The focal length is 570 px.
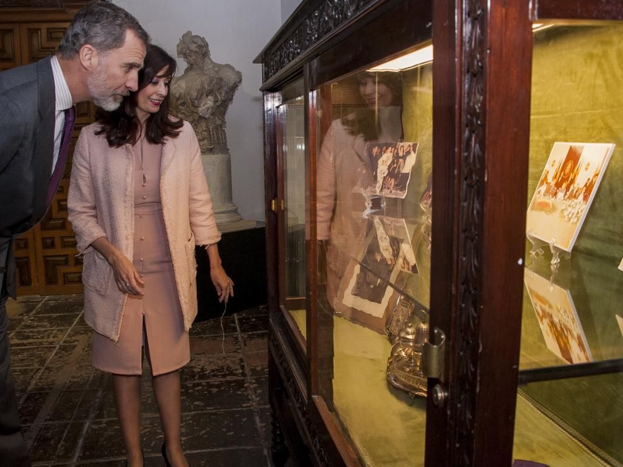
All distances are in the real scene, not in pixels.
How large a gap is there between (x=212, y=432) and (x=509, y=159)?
3099 millimetres

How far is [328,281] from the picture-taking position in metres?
1.94

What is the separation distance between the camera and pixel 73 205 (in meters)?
2.60

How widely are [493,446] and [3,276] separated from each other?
2037 millimetres

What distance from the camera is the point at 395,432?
1538mm

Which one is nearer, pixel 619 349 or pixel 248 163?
pixel 619 349

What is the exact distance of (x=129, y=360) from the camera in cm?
262

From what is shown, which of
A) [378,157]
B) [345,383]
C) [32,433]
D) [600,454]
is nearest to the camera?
[600,454]

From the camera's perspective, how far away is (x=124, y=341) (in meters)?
2.61

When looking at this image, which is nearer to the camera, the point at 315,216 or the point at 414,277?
the point at 414,277

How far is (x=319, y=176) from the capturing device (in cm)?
192

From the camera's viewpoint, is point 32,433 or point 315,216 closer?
point 315,216

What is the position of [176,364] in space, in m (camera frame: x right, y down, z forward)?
(-0.65, 0.63, 2.73)

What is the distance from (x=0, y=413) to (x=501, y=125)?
2.47 meters

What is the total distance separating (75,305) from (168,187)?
4550mm

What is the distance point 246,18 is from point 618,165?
21.8 feet

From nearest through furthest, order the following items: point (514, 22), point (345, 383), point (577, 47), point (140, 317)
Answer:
1. point (514, 22)
2. point (577, 47)
3. point (345, 383)
4. point (140, 317)

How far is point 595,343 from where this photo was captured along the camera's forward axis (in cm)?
118

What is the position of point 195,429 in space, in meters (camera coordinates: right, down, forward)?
(-0.72, 1.22, 3.54)

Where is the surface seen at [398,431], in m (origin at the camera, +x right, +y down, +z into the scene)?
(0.23, 0.52, 1.52)

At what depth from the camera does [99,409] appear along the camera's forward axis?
3.81 m

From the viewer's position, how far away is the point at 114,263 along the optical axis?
2.48m

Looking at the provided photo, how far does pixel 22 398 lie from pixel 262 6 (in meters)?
5.40
